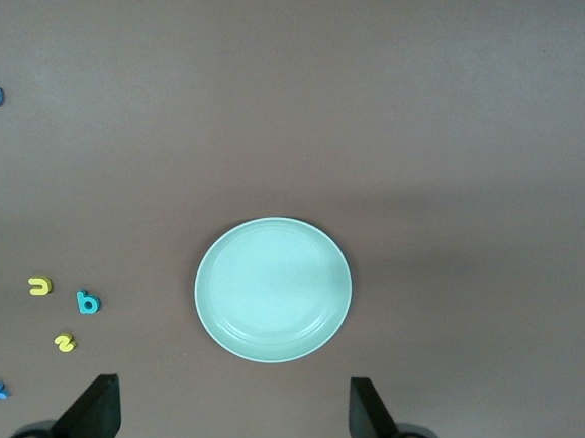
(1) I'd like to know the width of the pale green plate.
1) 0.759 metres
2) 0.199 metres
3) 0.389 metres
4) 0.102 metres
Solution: 2
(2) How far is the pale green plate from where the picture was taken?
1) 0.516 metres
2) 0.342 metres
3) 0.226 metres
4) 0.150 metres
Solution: 1
